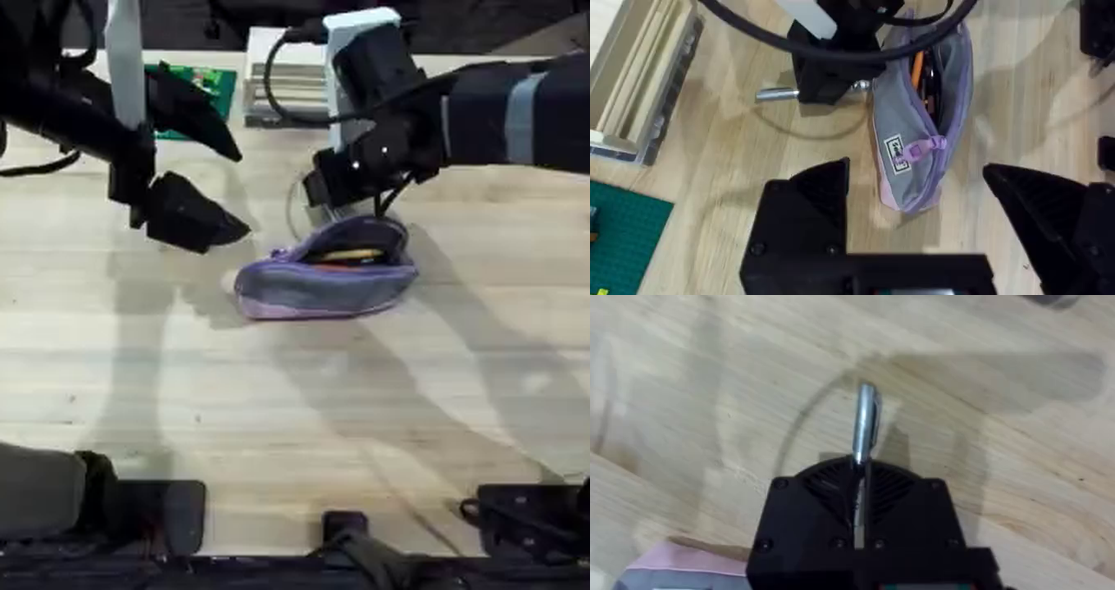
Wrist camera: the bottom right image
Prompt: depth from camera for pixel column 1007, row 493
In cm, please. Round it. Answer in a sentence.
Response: Pixel column 1007, row 493 sits 20 cm from the camera.

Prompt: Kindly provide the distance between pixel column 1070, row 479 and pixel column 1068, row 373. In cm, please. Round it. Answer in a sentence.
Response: The vector from pixel column 1070, row 479 to pixel column 1068, row 373 has a length of 7 cm.

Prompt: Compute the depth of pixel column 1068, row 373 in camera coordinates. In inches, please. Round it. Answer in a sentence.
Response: From the viewpoint of this photo, pixel column 1068, row 373 is 7 in away.

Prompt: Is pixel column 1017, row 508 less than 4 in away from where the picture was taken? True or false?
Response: False

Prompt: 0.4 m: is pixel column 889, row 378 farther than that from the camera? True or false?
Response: False

